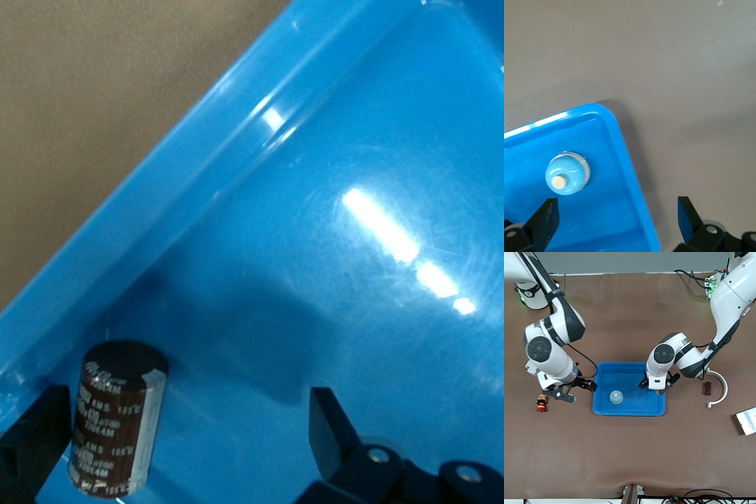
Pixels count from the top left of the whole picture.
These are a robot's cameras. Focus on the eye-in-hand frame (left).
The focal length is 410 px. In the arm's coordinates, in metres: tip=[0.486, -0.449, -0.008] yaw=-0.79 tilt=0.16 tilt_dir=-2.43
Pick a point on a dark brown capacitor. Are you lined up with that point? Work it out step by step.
Dark brown capacitor: pixel (116, 419)
Going straight down, the gripper lands at: (190, 410)
Offset right in the picture ≈ -0.021 m
Offset up in the picture ≈ 0.017 m (measured parallel to the ground, though from here the point appears below the landing spot)
Picture right, in the arm's axes = (cos(yaw), sin(yaw)) = (cos(-0.79), sin(-0.79)) = (0.704, -0.710)
Picture up, in the arm's axes = (-sin(yaw), cos(yaw)) = (0.710, 0.704)
Move = offset right × picture right + offset up × picture up = -0.021 × (0.704, -0.710) + 0.017 × (0.710, 0.704) = (-0.003, 0.027) m
New position = tip + move = (0.486, -0.449) + (-0.003, 0.027) = (0.483, -0.422) m
Distance to move = √((-0.003)² + 0.027²) = 0.027 m
Lined up (within 0.02 m)? 0.027 ≥ 0.02, so no
